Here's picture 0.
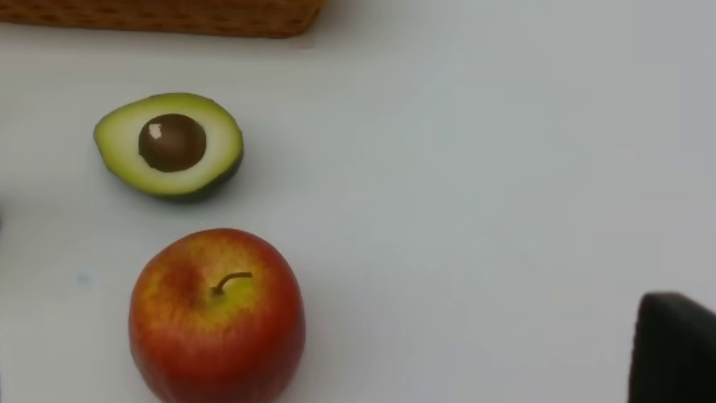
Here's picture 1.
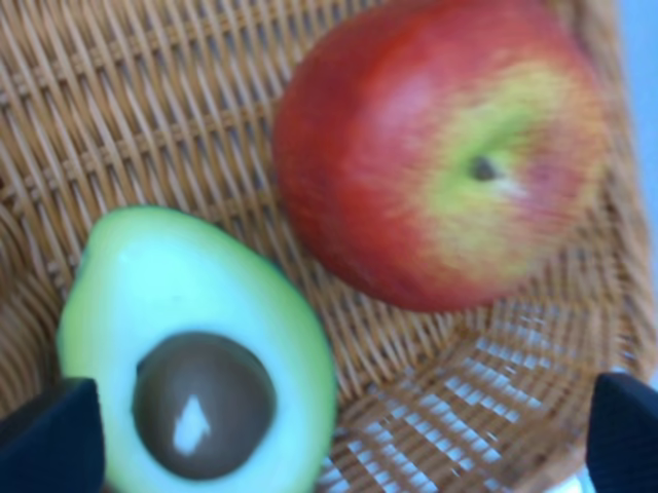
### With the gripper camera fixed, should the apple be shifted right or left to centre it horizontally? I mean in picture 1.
Left

